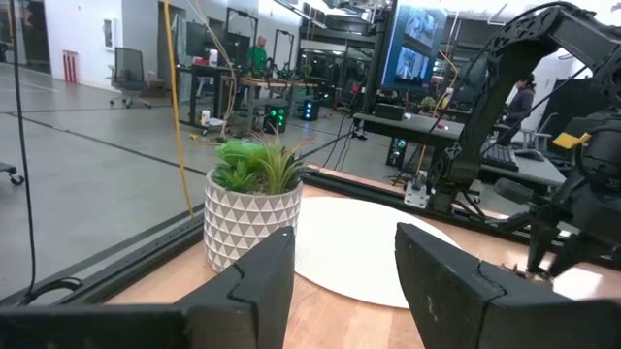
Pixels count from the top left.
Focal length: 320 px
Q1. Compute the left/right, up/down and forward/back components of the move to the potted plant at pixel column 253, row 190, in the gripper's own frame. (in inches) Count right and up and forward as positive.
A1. [-3.5, -3.9, 11.1]

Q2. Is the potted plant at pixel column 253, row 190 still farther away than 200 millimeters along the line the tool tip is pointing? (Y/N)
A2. Y

